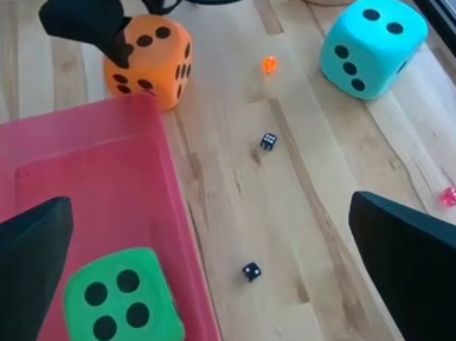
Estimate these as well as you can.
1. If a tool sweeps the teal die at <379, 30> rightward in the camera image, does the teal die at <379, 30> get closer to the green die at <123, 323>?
No
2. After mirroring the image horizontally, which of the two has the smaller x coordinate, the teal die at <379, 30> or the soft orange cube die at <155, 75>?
The teal die
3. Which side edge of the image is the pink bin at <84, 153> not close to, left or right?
Right
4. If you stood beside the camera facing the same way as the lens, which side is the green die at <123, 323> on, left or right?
Left
